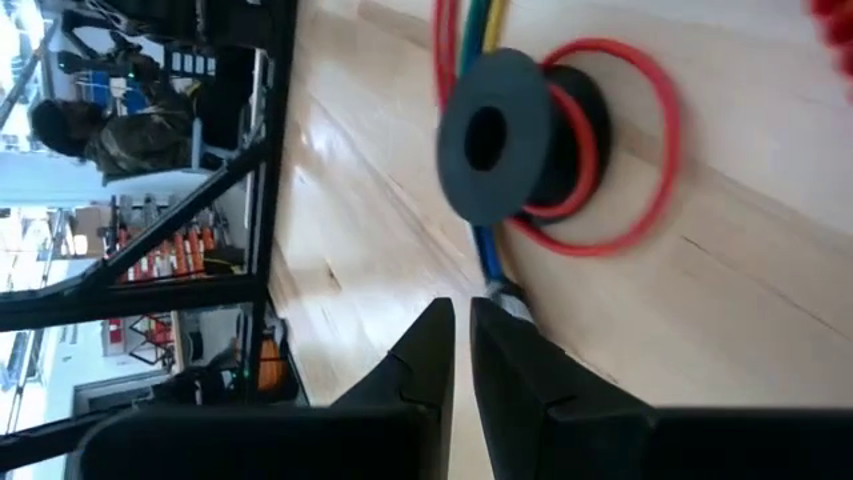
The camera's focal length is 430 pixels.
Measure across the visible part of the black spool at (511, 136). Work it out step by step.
Actual span ~ 7.2 cm
Opposite edges: (439, 136), (611, 136)
Span in the image = 611 - 439 = 172 px
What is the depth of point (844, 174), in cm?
10.7
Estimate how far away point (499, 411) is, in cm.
8.5
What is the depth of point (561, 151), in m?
0.152
